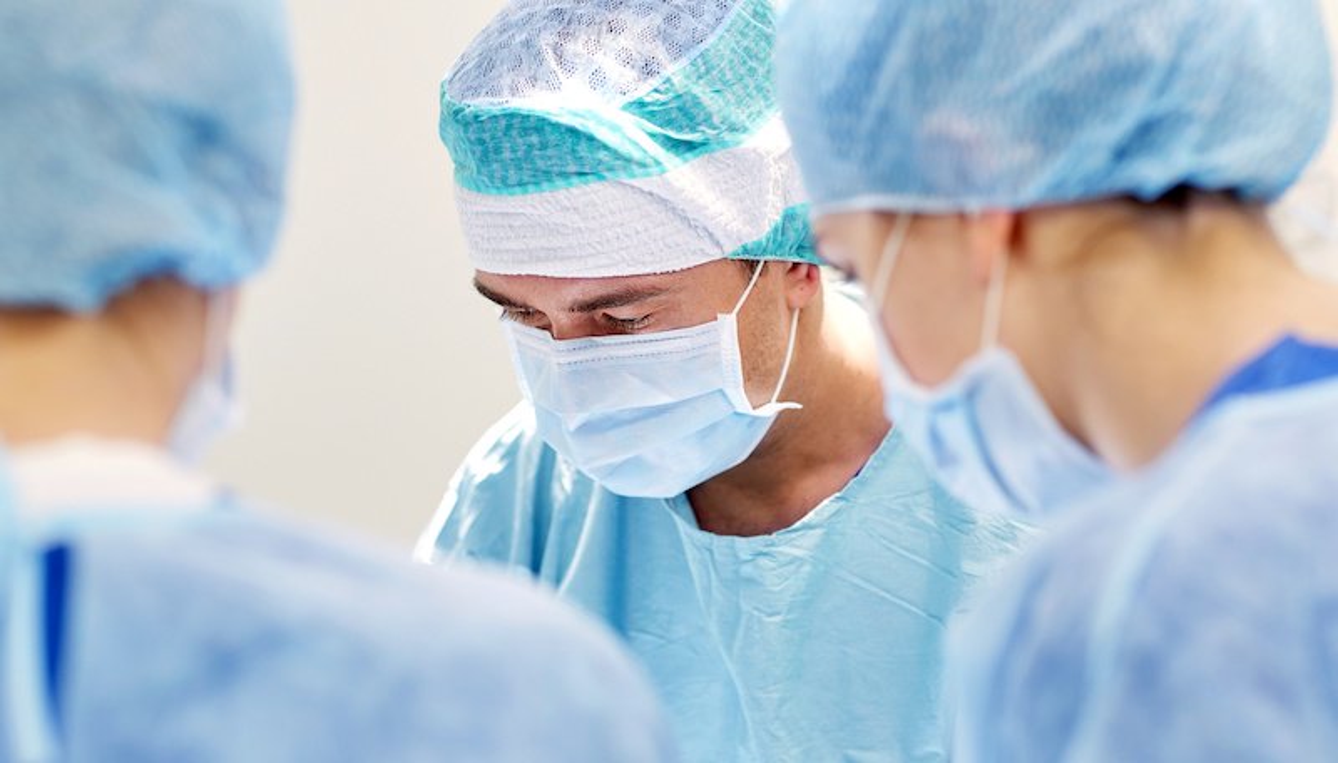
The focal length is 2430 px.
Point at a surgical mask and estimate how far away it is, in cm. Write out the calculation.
Location: (984, 417)
Edge pixels: (873, 280), (1054, 507)
Apparent size = √((1054 - 873)² + (507 - 280)²) = 290 px
Actual size ≈ 13.0 cm
Distance from the camera = focal length · actual size / apparent size = 2430 · 13.0 / 290 = 108.9 cm
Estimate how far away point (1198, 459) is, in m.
0.963
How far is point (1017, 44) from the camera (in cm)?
103.0
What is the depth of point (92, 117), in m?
0.950
